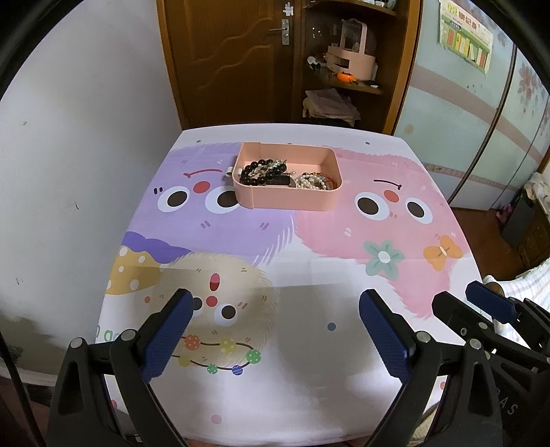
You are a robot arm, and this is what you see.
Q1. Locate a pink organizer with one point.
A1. (351,60)

